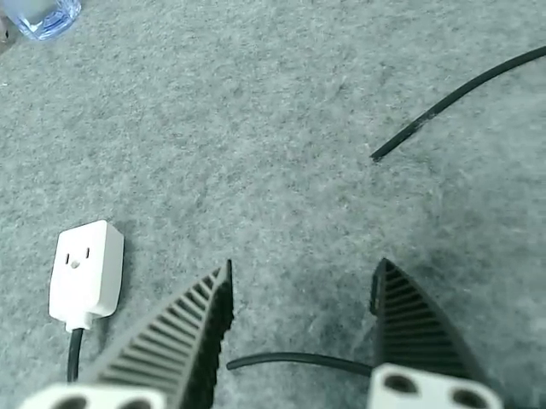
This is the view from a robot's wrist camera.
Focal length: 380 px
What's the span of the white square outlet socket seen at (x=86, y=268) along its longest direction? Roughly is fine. about 51 mm
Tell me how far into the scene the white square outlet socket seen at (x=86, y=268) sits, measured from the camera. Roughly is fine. about 175 mm
